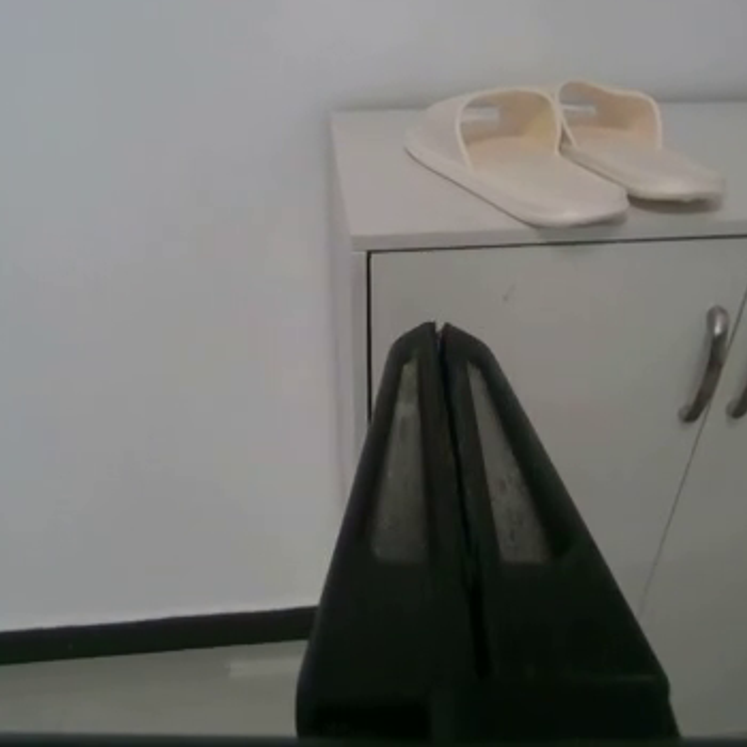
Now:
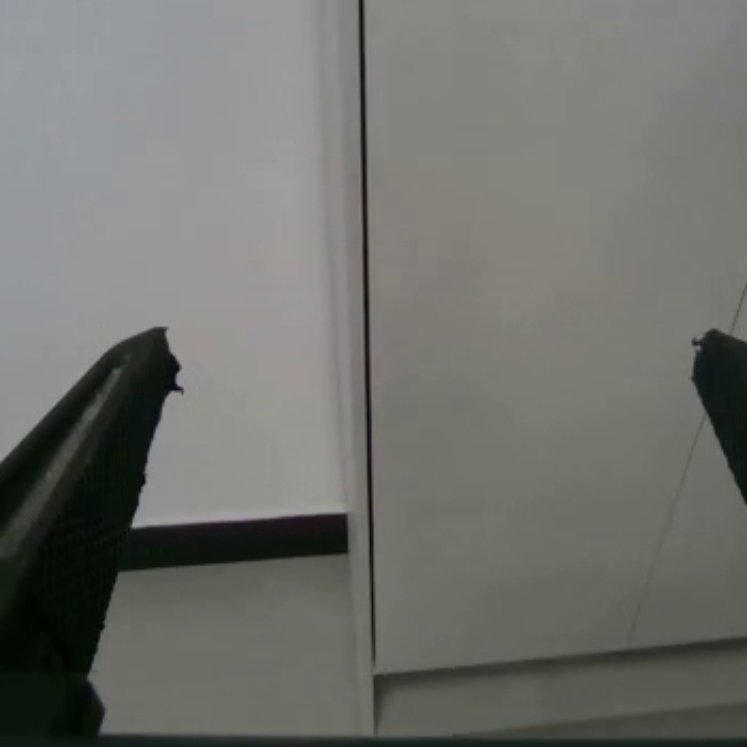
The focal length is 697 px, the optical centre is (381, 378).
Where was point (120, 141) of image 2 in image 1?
[159, 322]
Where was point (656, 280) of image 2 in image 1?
[603, 498]
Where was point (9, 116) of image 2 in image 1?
[64, 305]
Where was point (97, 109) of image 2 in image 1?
[139, 298]
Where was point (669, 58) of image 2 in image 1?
[610, 367]
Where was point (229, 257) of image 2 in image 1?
[250, 406]
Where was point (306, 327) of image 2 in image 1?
[314, 457]
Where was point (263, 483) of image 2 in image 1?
[274, 576]
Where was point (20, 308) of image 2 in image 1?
[68, 448]
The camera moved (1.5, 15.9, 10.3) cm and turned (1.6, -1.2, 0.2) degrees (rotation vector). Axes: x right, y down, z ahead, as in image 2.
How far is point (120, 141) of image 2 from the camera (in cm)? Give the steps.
In image 1: (159, 322)
Lens distortion: small
With the camera's turn undone = (159, 322) rotated by (-1.6, 1.2, -0.2) degrees = (175, 343)
Disparity in y = 343 − 141 = 202 px
Pixels from centre = 343 − 378 = -35 px
Depth = (focal length × move down − pixels from centre × move ahead) / disparity = (697 × 15.9 − (-35) × 10.3) / 202 = (11082.3 − (-360.5)) / 202 = 11442.8 / 202 = 56.6 cm
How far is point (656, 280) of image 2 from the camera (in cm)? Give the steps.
In image 1: (603, 498)
Lens distortion: small
With the camera's turn undone = (603, 498) rotated by (-1.6, 1.2, -0.2) degrees = (621, 518)
Disparity in y = 518 − 280 = 238 px
Pixels from centre = 518 − 378 = 140 px
Depth = (focal length × move down − pixels from centre × move ahead) / disparity = (697 × 15.9 − 140 × 10.3) / 238 = (11082.3 − 1442) / 238 = 9640.3 / 238 = 40.5 cm
